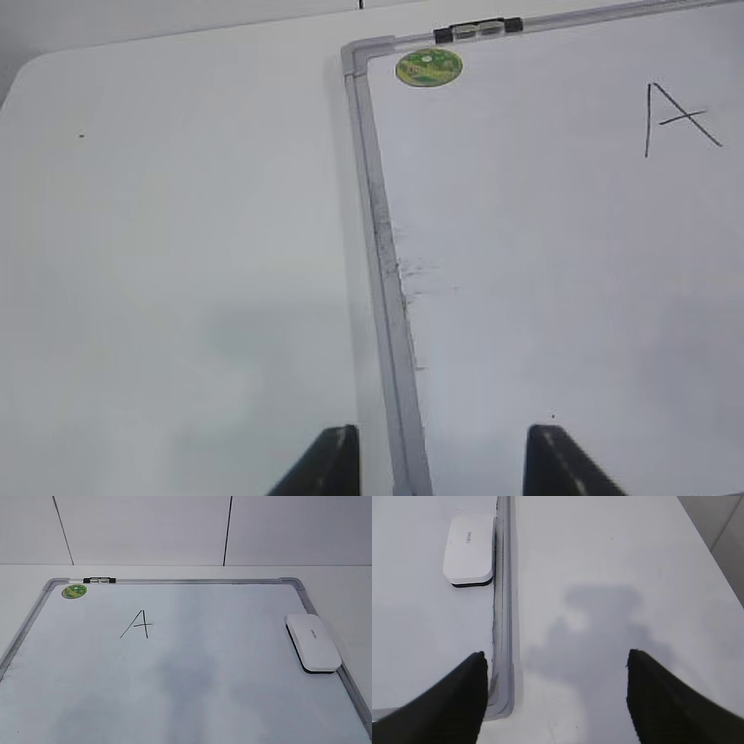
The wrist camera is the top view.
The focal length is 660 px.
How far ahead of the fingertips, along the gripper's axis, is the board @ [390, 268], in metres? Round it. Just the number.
0.30
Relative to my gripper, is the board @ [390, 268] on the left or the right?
left
